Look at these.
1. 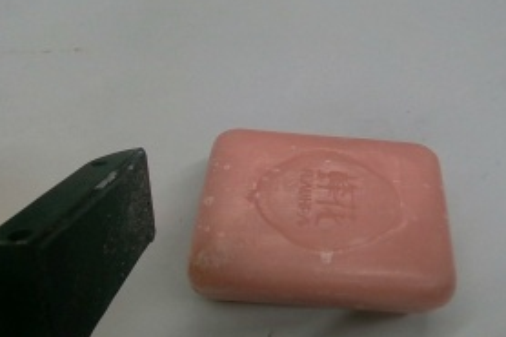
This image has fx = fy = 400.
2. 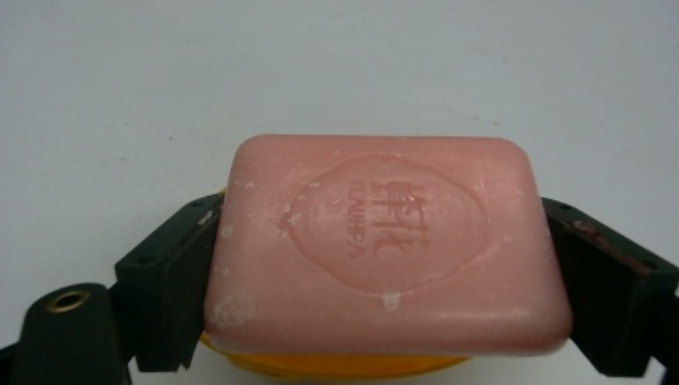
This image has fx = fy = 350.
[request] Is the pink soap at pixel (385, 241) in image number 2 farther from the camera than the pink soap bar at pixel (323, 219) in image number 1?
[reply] No.
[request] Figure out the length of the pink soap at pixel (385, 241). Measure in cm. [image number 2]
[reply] 6.6cm.
